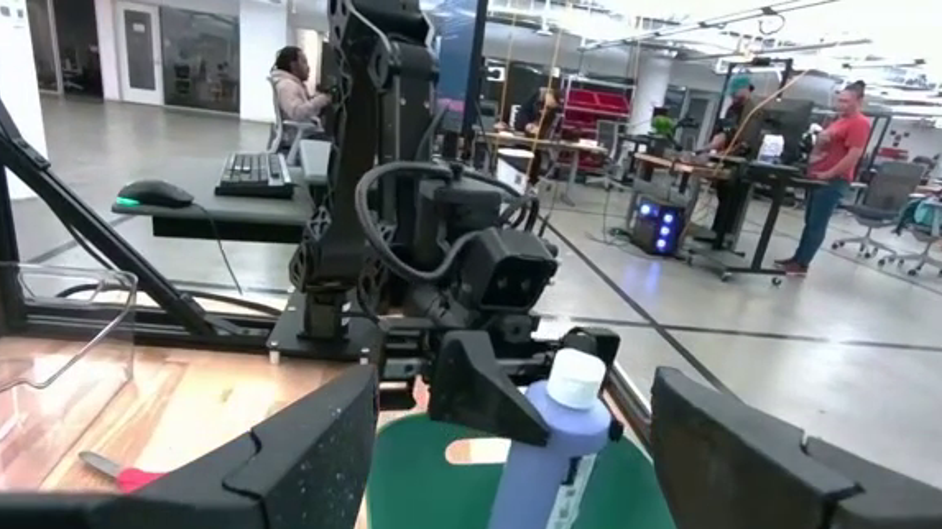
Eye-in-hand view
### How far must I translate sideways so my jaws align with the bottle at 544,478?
4 centimetres to the right

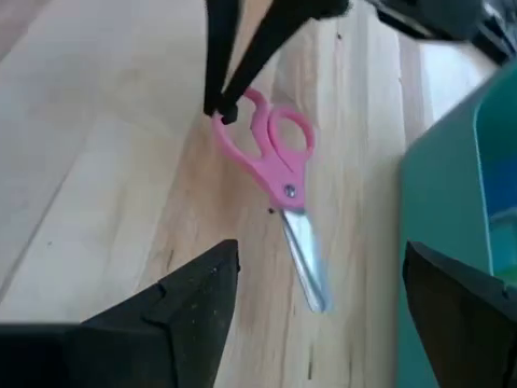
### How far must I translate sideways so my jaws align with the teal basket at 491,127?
16 centimetres to the right

